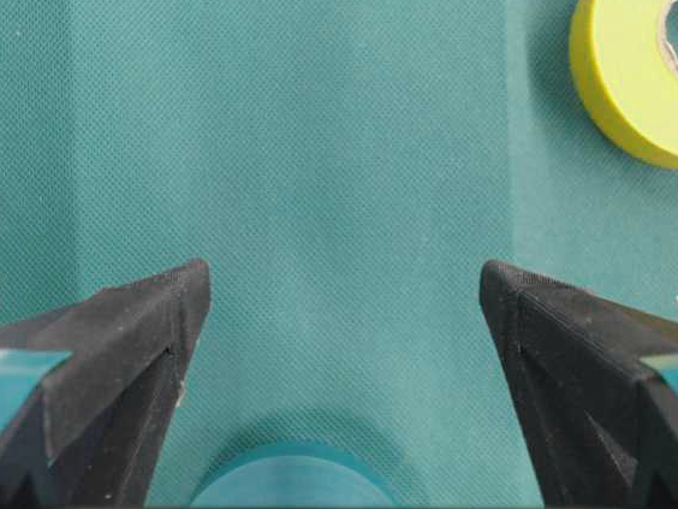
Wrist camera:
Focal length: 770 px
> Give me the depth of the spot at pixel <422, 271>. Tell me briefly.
About 22.9 cm from the camera.
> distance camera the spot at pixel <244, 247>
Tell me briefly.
Looks like 22.6 cm.
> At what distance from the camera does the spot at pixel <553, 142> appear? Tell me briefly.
The spot at pixel <553, 142> sits about 23.2 cm away.
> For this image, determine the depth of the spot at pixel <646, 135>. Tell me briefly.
Somewhere near 21.6 cm.
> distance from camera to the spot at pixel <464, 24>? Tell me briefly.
Around 23.1 cm.
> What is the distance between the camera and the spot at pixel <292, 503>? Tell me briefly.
Depth: 22.5 cm.
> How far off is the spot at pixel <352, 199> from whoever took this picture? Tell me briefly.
22.8 cm from the camera.
